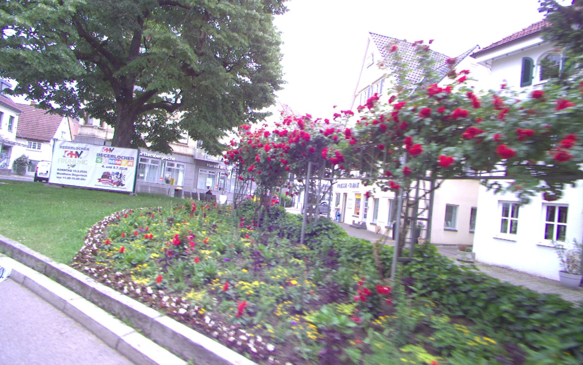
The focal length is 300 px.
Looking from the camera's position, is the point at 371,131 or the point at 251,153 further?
the point at 251,153

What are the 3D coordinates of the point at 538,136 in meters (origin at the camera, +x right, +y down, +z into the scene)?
(1.89, -0.40, 2.31)

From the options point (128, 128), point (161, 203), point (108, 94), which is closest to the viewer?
point (161, 203)

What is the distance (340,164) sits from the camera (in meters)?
4.84

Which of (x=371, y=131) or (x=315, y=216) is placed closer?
(x=371, y=131)

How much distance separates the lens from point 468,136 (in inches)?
130

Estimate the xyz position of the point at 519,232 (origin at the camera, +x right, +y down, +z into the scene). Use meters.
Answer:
(7.88, 1.40, 10.42)

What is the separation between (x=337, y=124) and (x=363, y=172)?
1.41 metres

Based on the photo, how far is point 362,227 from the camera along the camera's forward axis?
20.3 m

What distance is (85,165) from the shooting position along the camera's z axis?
12.5m

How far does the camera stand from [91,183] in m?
12.5

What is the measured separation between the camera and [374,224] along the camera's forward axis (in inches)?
764

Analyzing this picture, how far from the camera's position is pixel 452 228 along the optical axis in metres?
18.1

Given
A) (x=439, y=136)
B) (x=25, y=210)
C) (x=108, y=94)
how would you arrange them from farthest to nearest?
(x=108, y=94)
(x=25, y=210)
(x=439, y=136)

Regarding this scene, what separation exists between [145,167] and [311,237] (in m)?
26.0

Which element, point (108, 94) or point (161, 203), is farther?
point (108, 94)

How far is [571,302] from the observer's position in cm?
729

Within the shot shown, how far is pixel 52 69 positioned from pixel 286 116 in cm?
614

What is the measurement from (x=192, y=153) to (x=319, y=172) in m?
25.2

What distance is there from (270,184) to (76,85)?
12152 mm

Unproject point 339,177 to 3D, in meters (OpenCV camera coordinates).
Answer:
(0.82, -0.23, 5.23)

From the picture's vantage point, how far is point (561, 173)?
2.53 metres

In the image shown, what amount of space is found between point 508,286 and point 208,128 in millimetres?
11391
